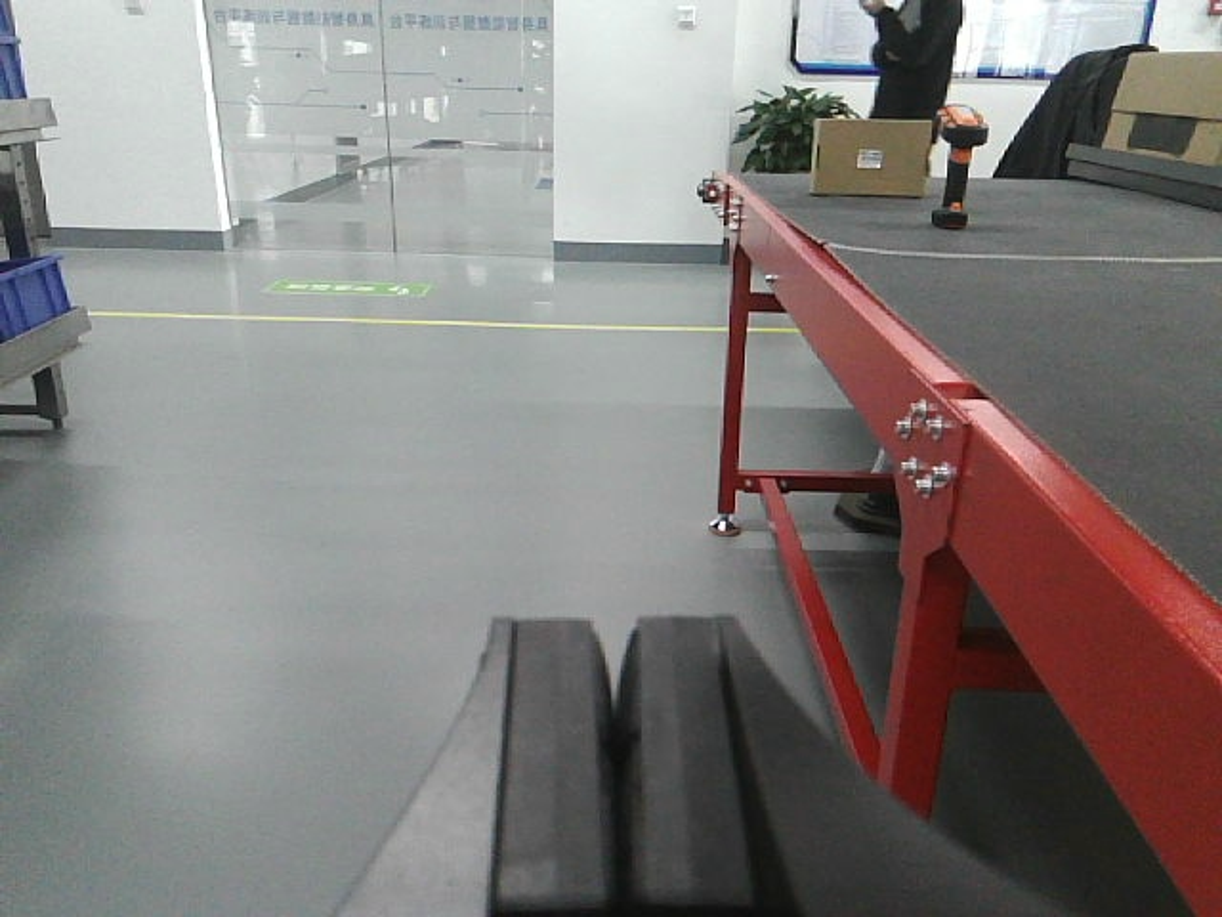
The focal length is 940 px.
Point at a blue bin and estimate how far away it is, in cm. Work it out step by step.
Position in the image: (31, 281)
Opposite edges: (27, 258), (35, 326)
Size in pixels = sqrt((35 - 27)**2 + (326 - 258)**2) = 68 px
Physical size ~ 17.3 cm
Distance = focal length * physical size / size in pixels = 940 * 17.3 / 68 = 239.1 cm
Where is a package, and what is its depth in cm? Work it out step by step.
Position in the image: (863, 157)
Opposite edges: (814, 155), (927, 159)
Size in pixels = sqrt((927 - 814)**2 + (159 - 155)**2) = 113 px
Physical size ~ 22.4 cm
Distance = focal length * physical size / size in pixels = 940 * 22.4 / 113 = 186.3 cm
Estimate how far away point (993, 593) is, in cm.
60.7
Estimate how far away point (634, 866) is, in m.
0.080
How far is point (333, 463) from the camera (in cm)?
254.1
